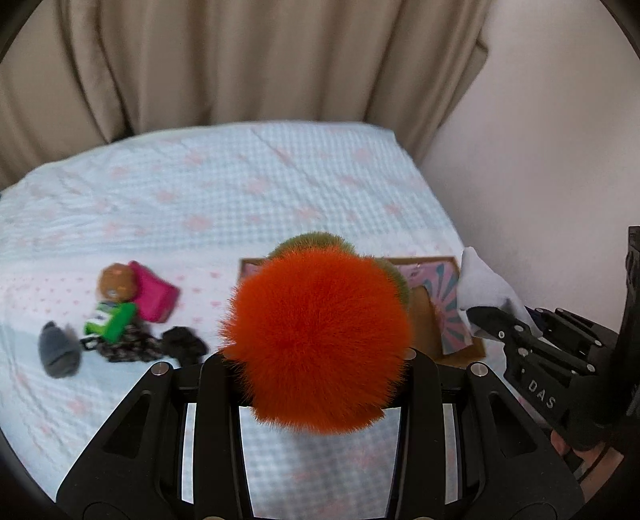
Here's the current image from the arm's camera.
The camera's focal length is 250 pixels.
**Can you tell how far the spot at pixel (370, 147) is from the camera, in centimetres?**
approx. 59.1 centimetres

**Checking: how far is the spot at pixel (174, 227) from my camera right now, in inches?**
approx. 15.8 inches

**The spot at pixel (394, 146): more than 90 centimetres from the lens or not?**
no

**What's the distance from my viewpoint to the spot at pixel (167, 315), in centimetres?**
approx. 31.8 centimetres

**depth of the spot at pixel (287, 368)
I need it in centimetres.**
approx. 6.1 centimetres

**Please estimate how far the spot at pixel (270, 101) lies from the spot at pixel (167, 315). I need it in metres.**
approx. 0.622 metres

